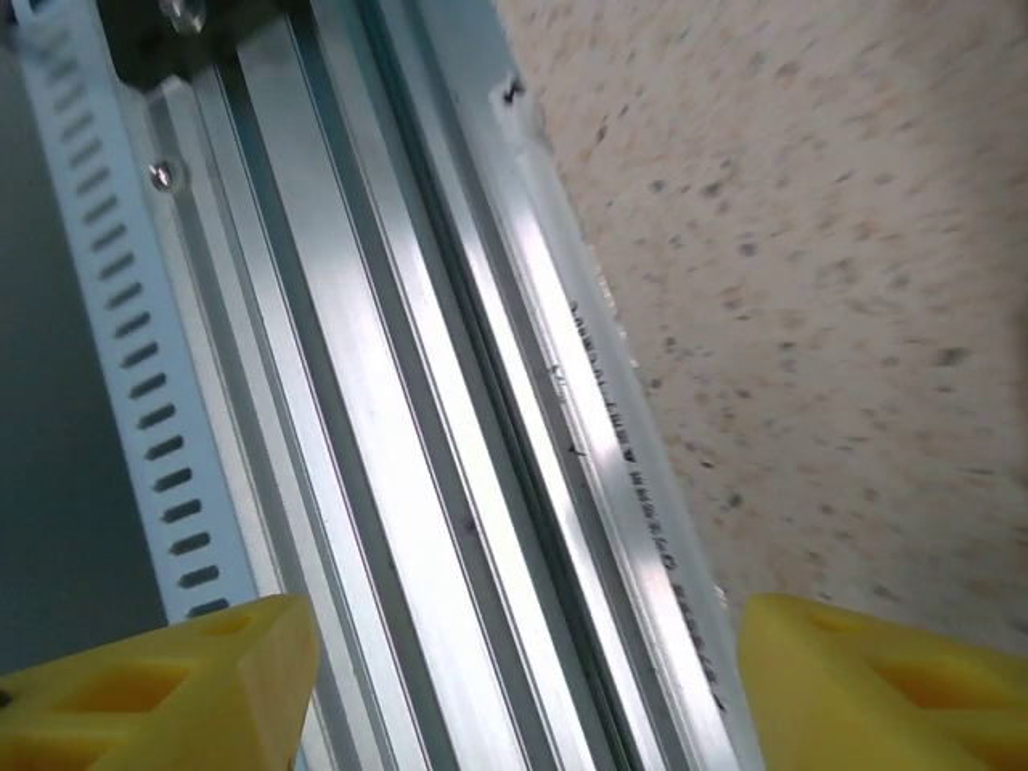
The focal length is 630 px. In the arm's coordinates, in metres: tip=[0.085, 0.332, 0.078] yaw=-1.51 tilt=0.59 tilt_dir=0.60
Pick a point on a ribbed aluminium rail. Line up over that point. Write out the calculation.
Ribbed aluminium rail: pixel (402, 402)
Going straight down, the gripper lands at: (611, 543)
Gap right in the image ≈ -0.058 m
Gap up in the image ≈ 0.036 m
Image right, in the arm's axes = (cos(yaw), sin(yaw)) = (cos(-1.51), sin(-1.51)) = (0.061, -0.998)
Image up, in the arm's axes = (-sin(yaw), cos(yaw)) = (0.998, 0.061)
Move = gap right * image right + gap up * image up = -0.058 * (0.061, -0.998) + 0.036 * (0.998, 0.061) = (0.032, 0.060) m
Target = tip + move = (0.085, 0.332) + (0.032, 0.060) = (0.117, 0.392) m
Distance to move = sqrt(0.032^2 + 0.060^2) = 0.068 m
Lined up before moving (within 0.02 m)? 0.068 >= 0.02, so no
